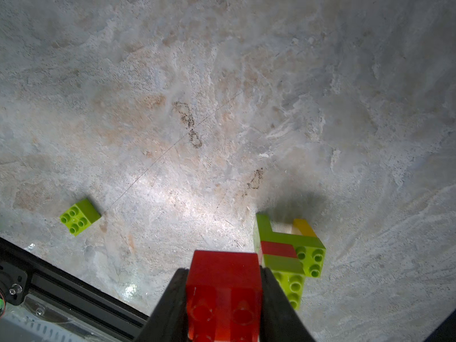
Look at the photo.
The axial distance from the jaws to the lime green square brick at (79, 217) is 13.0 centimeters.
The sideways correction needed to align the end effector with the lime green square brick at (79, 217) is 18.4 centimeters left.
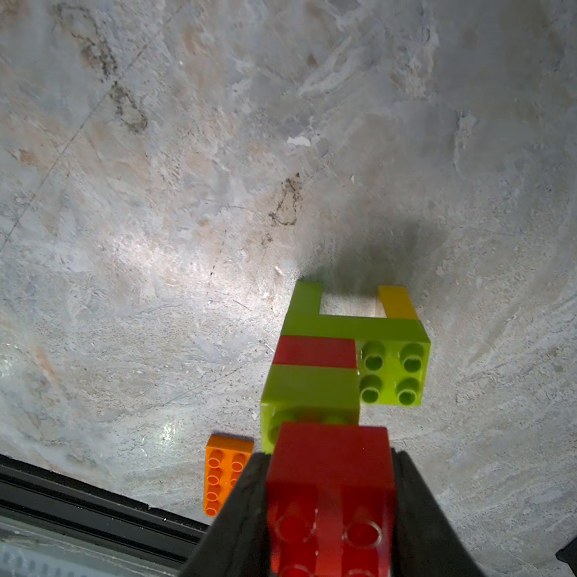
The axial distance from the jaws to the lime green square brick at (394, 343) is 4.8 centimeters.
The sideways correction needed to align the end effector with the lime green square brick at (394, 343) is 2.8 centimeters right.
